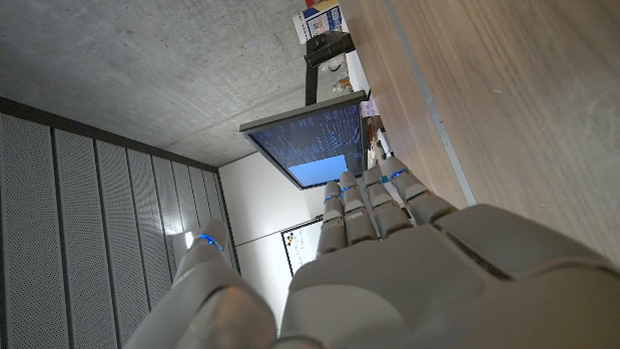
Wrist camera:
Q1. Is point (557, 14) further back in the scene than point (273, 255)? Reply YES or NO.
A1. NO

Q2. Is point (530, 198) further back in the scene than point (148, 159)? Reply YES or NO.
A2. NO

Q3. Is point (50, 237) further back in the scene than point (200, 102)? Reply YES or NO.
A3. NO

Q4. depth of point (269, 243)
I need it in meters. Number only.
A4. 2.34

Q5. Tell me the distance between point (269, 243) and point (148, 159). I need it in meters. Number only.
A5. 1.28

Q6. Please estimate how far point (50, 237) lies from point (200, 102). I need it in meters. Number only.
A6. 1.01

